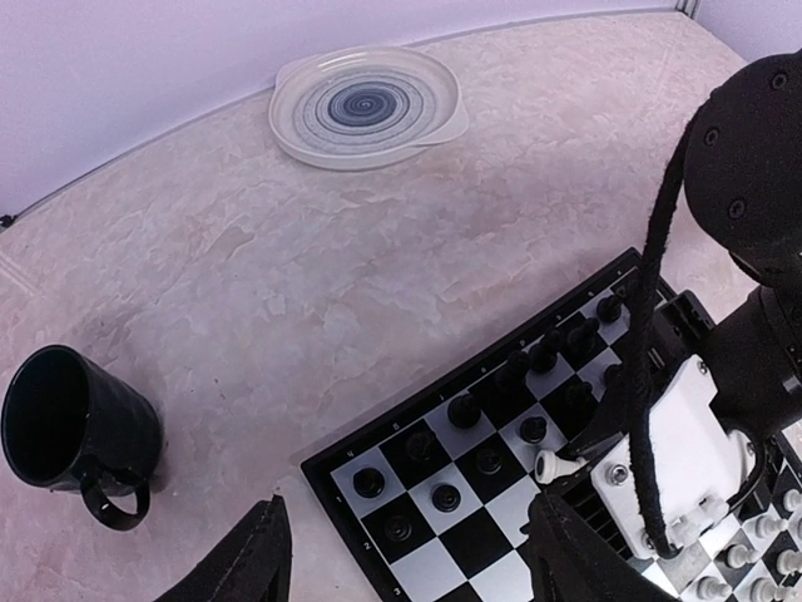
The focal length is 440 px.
[request] How far ahead, along the approach direction, is the black cup from the gripper fingers?
(A) 7.4 centimeters
(B) 5.0 centimeters
[reply] (A)
[request] how far from the small white pawn @ (739, 554) are the gripper tips right now
(A) 16.8 centimeters
(B) 25.7 centimeters
(C) 11.0 centimeters
(D) 7.2 centimeters
[reply] (B)
[request] How far left or right of the fingertips is the black cup?
(A) 17.2 centimeters left
(B) 17.2 centimeters right
[reply] (A)
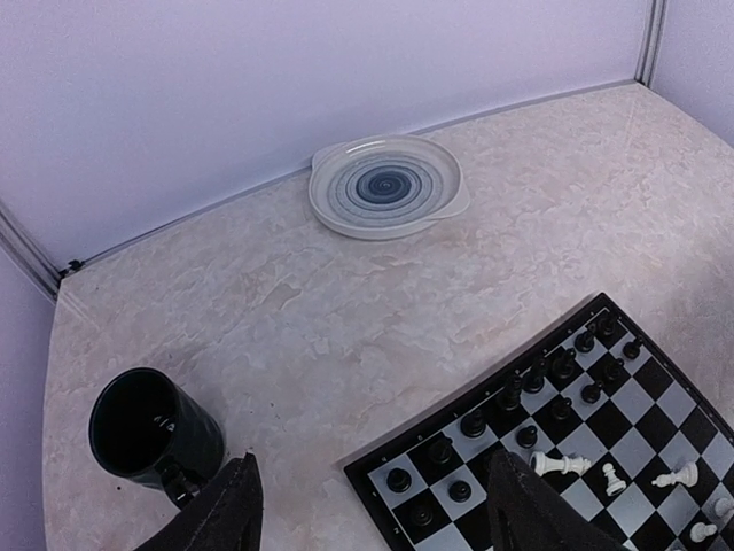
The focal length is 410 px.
[request] How far ahead, along the approach direction, is the black cup from the gripper fingers?
(A) 24.0 centimeters
(B) 15.0 centimeters
[reply] (B)
[request] how far from the board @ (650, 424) are the gripper tips right now
(A) 28.5 centimeters
(B) 15.8 centimeters
(C) 51.5 centimeters
(D) 8.7 centimeters
[reply] (A)
[request] How far left or right of the fingertips is the black cup?
(A) 19.1 centimeters left
(B) 19.1 centimeters right
[reply] (A)
